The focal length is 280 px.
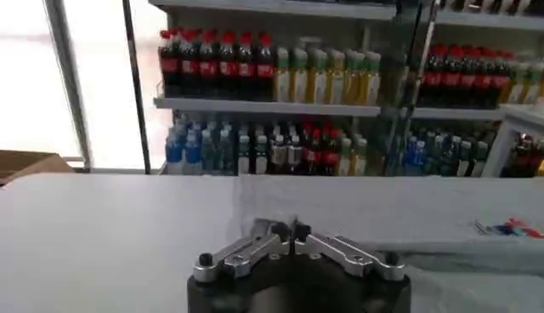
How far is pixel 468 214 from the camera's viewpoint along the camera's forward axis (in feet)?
1.079

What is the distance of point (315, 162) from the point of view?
1202mm

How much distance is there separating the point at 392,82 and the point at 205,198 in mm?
971

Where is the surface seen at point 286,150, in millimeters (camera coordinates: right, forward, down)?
(59, 1177, -41)

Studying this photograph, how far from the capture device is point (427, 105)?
1145mm

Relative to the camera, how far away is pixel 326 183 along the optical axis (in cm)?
38.1

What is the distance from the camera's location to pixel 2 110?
169.2 cm

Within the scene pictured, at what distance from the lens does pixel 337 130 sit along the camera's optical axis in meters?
1.221

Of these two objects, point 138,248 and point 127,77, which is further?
point 127,77

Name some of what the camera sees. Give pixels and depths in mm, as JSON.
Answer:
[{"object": "grey T-shirt", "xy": [382, 213], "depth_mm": 322}]

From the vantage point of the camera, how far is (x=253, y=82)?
1.085 metres

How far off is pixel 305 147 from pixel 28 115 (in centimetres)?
173.2

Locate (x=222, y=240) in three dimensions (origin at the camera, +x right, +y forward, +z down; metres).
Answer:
(-0.048, 0.264, 0.076)

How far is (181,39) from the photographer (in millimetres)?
1040

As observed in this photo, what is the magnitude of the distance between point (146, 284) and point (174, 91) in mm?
975

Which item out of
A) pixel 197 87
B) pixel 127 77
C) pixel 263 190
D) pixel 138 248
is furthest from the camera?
pixel 127 77

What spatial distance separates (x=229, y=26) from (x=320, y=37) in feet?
1.433

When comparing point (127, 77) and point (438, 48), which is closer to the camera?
point (438, 48)
